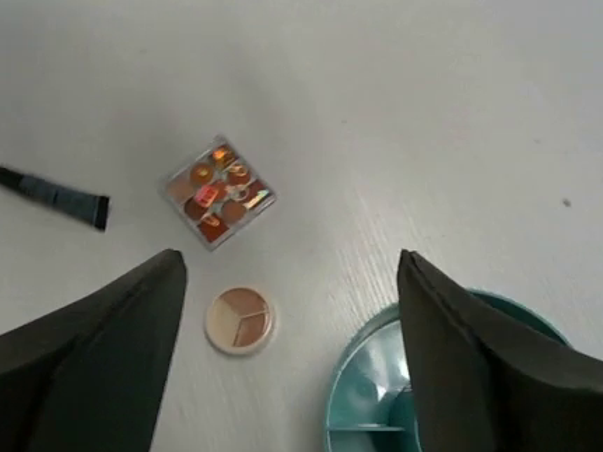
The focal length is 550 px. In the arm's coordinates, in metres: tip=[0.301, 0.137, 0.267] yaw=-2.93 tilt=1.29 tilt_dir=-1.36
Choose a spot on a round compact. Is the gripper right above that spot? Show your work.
Round compact: pixel (239, 314)
Going straight down, the gripper lands at: (300, 370)
Offset right in the image ≈ -0.042 m
Offset up in the image ≈ 0.036 m
Image right, in the arm's axes = (cos(yaw), sin(yaw)) = (cos(-2.93), sin(-2.93)) = (-0.978, -0.210)
Image up, in the arm's axes = (-sin(yaw), cos(yaw)) = (0.210, -0.978)
Move = offset right × image right + offset up × image up = -0.042 × (-0.978, -0.210) + 0.036 × (0.210, -0.978) = (0.049, -0.026) m
Target = tip + move = (0.301, 0.137) + (0.049, -0.026) = (0.350, 0.111) m
Length of the move = √(0.049² + (-0.026)²) = 0.055 m
Lined up (within 0.02 m)? 0.055 ≥ 0.02, so no
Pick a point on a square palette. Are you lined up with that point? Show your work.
Square palette: pixel (216, 192)
Going straight down, the gripper lands at: (300, 370)
Offset right in the image ≈ -0.067 m
Offset up in the image ≈ 0.130 m
Image right, in the arm's axes = (cos(yaw), sin(yaw)) = (cos(-2.93), sin(-2.93)) = (-0.978, -0.210)
Image up, in the arm's axes = (-sin(yaw), cos(yaw)) = (0.210, -0.978)
Move = offset right × image right + offset up × image up = -0.067 × (-0.978, -0.210) + 0.130 × (0.210, -0.978) = (0.093, -0.113) m
Target = tip + move = (0.301, 0.137) + (0.093, -0.113) = (0.394, 0.024) m
Length of the move = √(0.093² + (-0.113)²) = 0.146 m
Lined up (within 0.02 m)? 0.146 ≥ 0.02, so no
